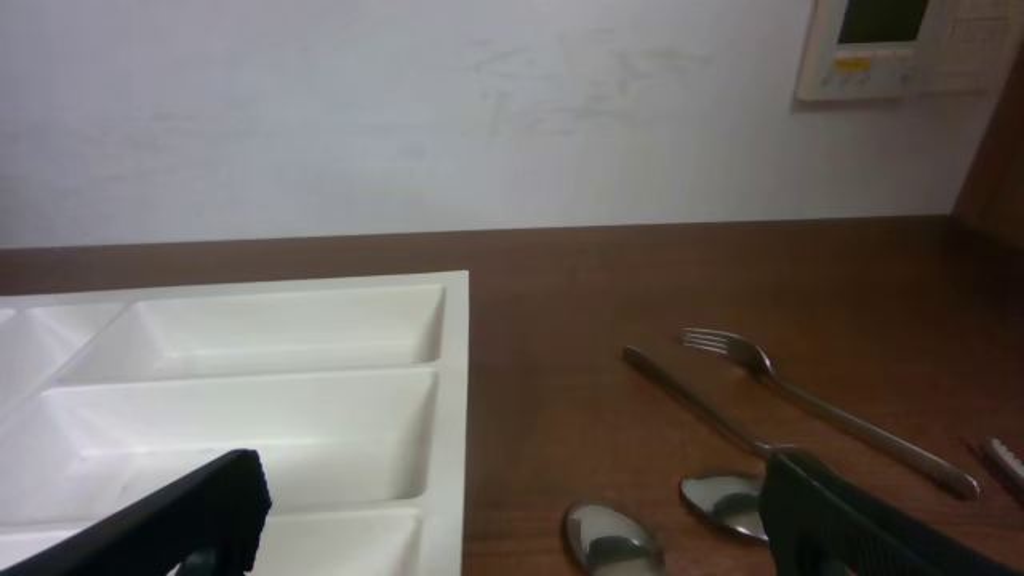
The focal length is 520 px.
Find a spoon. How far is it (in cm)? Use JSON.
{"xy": [616, 549], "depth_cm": 26.3}
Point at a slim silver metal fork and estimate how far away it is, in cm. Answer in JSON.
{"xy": [720, 343], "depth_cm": 41.0}
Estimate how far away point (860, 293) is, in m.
0.471
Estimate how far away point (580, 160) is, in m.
0.583
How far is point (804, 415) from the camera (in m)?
0.341
